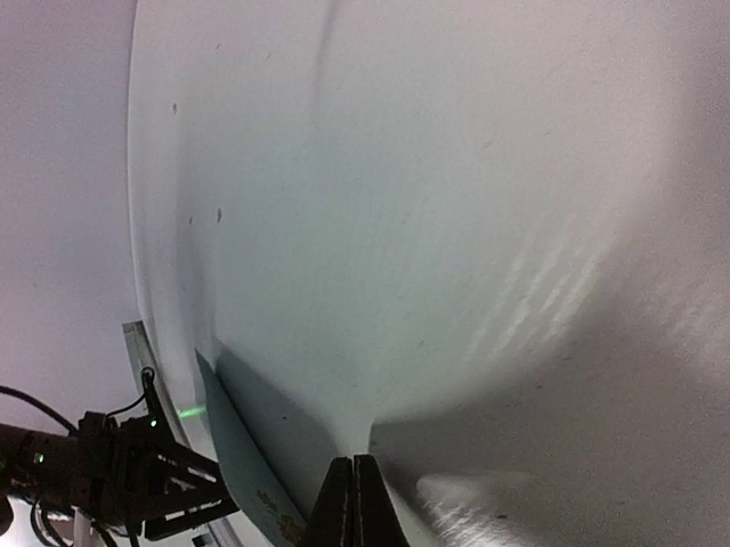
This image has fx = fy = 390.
In the real scene, the spot at pixel column 374, row 406 and the spot at pixel column 270, row 432 are separated by 3.4 inches, point to point.
Comparing how far the spot at pixel column 374, row 406 and the spot at pixel column 248, row 234 are from the camera, the nearer is the spot at pixel column 374, row 406.
The distance between the camera and the spot at pixel column 270, row 432 comes out to 6.3 inches.
Between the spot at pixel column 316, row 190 and the spot at pixel column 440, row 202, the one closer to the camera is the spot at pixel column 440, row 202.
Along the camera's viewing axis, the spot at pixel column 493, row 492 is 2.6 inches out.
The depth of the spot at pixel column 191, row 282 is 8.8 inches.
Measured point to point, the spot at pixel column 248, row 234 and the spot at pixel column 316, row 190 are 2.0 inches apart.
